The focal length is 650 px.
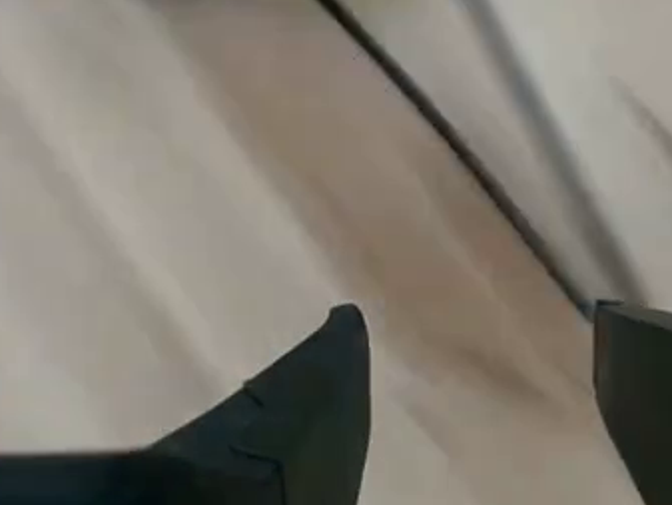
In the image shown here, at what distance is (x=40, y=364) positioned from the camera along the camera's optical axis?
0.719 feet

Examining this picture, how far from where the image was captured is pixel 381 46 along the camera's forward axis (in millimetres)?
186

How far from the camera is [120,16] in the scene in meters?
0.201

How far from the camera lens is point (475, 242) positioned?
18.7 cm

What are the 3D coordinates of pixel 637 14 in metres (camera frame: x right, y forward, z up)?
(0.085, 0.170, 0.067)

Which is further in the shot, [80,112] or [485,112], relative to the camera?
[80,112]

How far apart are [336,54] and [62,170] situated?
0.303 feet

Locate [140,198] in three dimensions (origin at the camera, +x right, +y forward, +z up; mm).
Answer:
(-59, 206, 17)

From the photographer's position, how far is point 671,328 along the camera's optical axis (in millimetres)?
78

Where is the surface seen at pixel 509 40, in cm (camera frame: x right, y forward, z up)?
(5.0, 17.8, 6.1)

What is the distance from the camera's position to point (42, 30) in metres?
0.206

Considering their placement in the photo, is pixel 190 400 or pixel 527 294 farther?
pixel 190 400

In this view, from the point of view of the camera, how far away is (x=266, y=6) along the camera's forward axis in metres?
0.191

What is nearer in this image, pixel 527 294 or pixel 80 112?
pixel 527 294

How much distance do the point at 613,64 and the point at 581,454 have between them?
0.376 ft

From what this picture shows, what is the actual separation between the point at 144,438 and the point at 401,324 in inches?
3.53

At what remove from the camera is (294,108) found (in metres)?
0.193

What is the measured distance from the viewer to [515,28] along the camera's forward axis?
17.7cm

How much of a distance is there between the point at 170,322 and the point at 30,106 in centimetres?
7.9

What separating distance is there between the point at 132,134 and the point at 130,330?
0.060 m

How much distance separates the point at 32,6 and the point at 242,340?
0.396 ft
